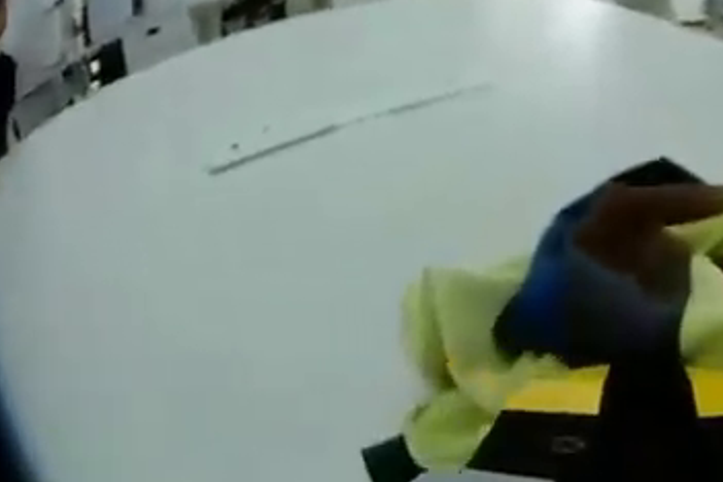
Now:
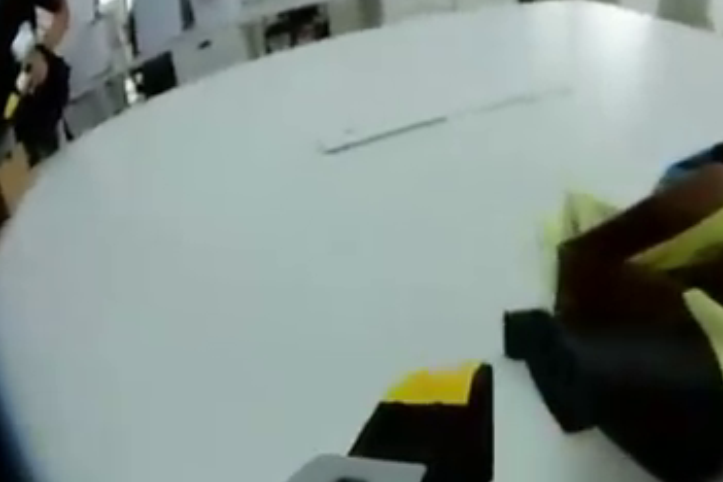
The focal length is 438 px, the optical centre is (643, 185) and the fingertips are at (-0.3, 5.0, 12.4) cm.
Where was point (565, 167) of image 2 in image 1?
[479, 187]
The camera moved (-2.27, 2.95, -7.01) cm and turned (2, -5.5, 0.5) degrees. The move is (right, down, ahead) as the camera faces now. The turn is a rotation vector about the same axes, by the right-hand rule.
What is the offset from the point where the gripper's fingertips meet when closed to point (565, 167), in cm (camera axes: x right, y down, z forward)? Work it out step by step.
Same point in image 1: (479, 187)
Lens distortion: too large to triangulate
Depth by eye: about 34.5 cm
Right of the camera = (x - centre x) * depth / focal length = (565 - 643) * 34.5 / 438 = -6.1 cm
Down from the camera = (y - centre y) * depth / focal length = (167 - 185) * 34.5 / 438 = -1.4 cm
Offset = (right, down, depth) - fingertips = (-6.1, -1.4, 34.5) - (-0.3, 5.0, 12.4) = (-5.8, -6.4, 22.1) cm
Between the fingers? no
